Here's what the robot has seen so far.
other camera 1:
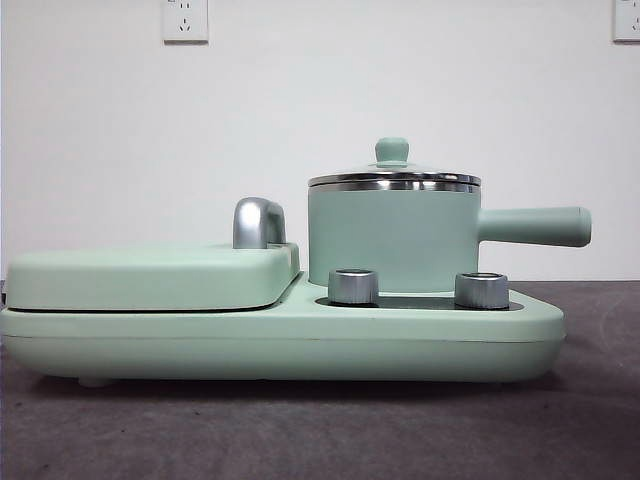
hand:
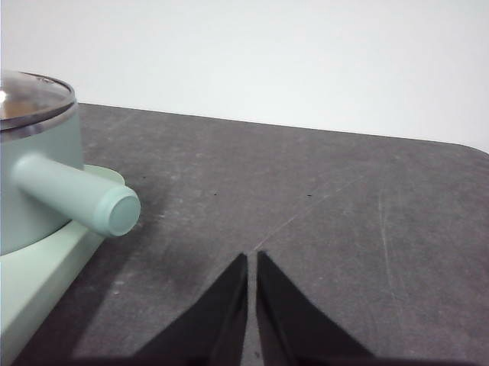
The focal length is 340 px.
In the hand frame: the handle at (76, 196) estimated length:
8.7 cm
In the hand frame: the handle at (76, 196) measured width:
3.0 cm
